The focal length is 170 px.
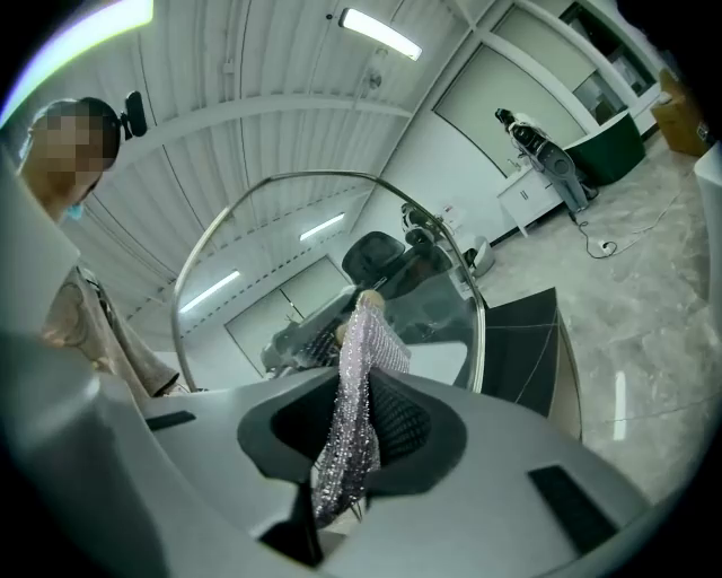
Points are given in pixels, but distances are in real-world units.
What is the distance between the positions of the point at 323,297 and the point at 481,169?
15.216ft

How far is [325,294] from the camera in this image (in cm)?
486.2

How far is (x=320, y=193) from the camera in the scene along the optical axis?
303.6cm

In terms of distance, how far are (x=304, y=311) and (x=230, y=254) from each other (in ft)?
8.068

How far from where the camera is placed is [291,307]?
4.439 metres

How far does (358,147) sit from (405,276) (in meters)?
3.001

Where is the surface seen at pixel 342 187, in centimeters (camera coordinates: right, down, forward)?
(-35.9, -210.8, 335.5)

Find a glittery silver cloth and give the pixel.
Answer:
[364, 359]

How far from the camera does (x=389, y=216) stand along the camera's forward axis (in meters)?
3.967

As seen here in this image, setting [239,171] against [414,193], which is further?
[414,193]

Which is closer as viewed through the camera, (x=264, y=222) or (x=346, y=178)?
(x=264, y=222)

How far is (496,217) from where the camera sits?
2.360 metres

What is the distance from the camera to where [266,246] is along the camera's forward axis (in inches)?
126.12

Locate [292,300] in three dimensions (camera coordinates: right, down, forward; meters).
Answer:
(-1.819, 0.399, 4.491)

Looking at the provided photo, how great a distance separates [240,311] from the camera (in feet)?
12.560

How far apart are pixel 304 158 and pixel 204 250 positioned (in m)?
1.945

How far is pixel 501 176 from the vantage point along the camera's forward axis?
198.6 centimetres

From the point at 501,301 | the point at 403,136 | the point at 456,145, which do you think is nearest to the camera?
the point at 501,301
